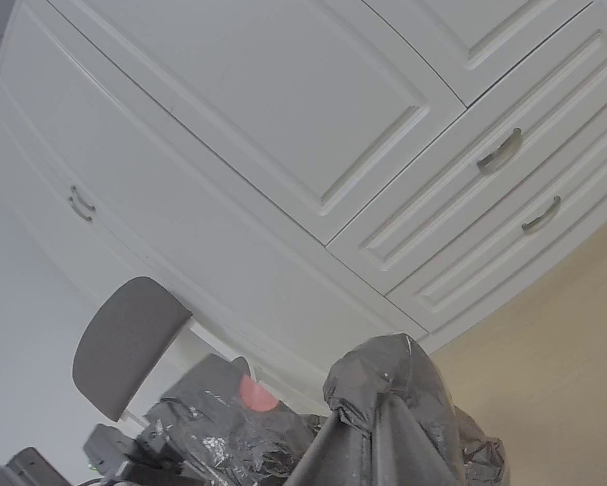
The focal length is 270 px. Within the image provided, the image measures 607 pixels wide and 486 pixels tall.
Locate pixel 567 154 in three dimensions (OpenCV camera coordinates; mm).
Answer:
(514, -191, 366)

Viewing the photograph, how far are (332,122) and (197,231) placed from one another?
398 millimetres

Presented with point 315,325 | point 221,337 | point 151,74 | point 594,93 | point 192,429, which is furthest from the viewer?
point 221,337

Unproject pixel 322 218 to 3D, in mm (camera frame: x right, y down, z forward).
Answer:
(39, -51, 563)

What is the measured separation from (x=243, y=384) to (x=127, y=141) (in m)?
0.643

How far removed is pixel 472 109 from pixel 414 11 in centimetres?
20.2

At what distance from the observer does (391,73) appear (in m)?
0.412

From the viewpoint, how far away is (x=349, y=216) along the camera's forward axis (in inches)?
21.52

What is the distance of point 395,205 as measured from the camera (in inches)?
20.12

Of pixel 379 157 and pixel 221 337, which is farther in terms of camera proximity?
pixel 221 337

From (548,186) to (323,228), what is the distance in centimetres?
49.1

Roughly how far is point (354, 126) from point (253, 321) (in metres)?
0.556

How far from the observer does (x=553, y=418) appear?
0.286 m

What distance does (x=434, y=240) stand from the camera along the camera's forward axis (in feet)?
1.708

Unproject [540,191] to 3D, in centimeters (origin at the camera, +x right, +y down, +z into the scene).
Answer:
(47.8, -11.5, 41.7)

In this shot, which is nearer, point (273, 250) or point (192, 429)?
point (192, 429)

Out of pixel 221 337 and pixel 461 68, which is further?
pixel 221 337

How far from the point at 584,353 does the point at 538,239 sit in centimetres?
26.8

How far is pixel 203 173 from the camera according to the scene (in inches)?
22.85

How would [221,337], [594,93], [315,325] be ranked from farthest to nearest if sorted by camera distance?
[221,337] > [315,325] > [594,93]

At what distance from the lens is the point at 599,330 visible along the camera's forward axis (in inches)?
11.67

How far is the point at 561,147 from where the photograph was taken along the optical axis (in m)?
0.365

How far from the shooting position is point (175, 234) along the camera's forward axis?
67.1cm
